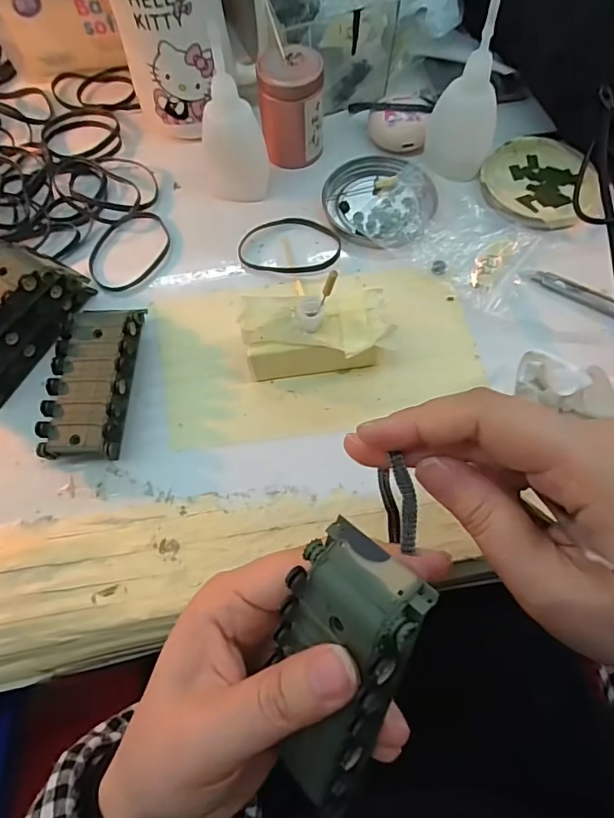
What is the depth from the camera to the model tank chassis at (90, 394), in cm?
29.5
